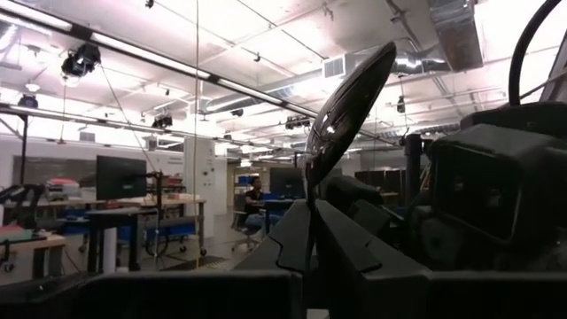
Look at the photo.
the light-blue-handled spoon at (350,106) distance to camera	9 cm.
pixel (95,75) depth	434 cm.
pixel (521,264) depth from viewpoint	13 cm.
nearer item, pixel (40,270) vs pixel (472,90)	Pixel (40,270).
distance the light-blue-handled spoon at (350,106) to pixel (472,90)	541 cm.
